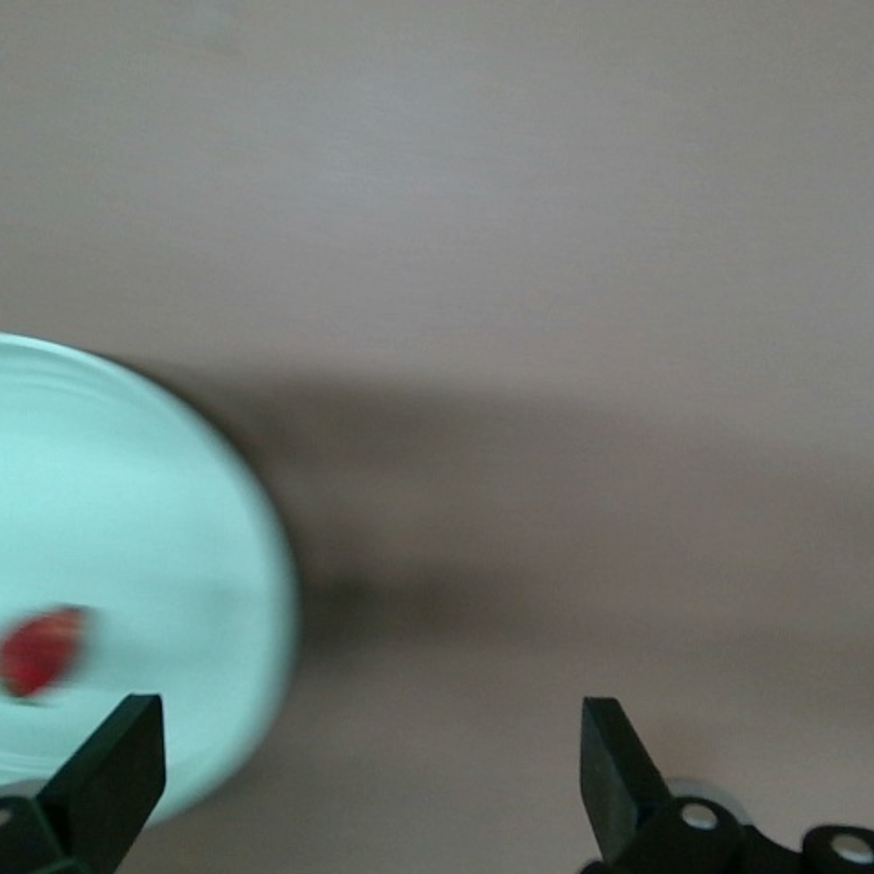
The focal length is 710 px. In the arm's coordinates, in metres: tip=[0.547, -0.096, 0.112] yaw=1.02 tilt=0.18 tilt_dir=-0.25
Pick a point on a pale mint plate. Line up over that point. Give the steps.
Pale mint plate: pixel (19, 477)
Where the gripper would land: (376, 527)
Gap right in the image ≈ -0.133 m
Gap up in the image ≈ 0.026 m
Image right, in the arm's axes = (cos(yaw), sin(yaw)) = (cos(1.02), sin(1.02)) = (0.523, 0.852)
Image up, in the arm's axes = (-sin(yaw), cos(yaw)) = (-0.852, 0.523)
Move = gap right × image right + gap up × image up = -0.133 × (0.523, 0.852) + 0.026 × (-0.852, 0.523) = (-0.092, -0.100) m
Target = tip + move = (0.547, -0.096) + (-0.092, -0.100) = (0.455, -0.196) m
Distance to move = √((-0.092)² + (-0.100)²) = 0.136 m
Lined up before the move (within 0.02 m)? 0.136 ≥ 0.02, so no
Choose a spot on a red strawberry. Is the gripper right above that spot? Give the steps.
Red strawberry: pixel (35, 654)
Where the gripper would land: (376, 527)
Gap right in the image ≈ -0.126 m
Gap up in the image ≈ -0.034 m
Image right, in the arm's axes = (cos(yaw), sin(yaw)) = (cos(1.02), sin(1.02)) = (0.523, 0.852)
Image up, in the arm's axes = (-sin(yaw), cos(yaw)) = (-0.852, 0.523)
Move = gap right × image right + gap up × image up = -0.126 × (0.523, 0.852) + (-0.034) × (-0.852, 0.523) = (-0.037, -0.125) m
Target = tip + move = (0.547, -0.096) + (-0.037, -0.125) = (0.510, -0.221) m
Distance to move = √((-0.037)² + (-0.125)²) = 0.130 m
Lined up (within 0.02 m)? 0.130 ≥ 0.02, so no
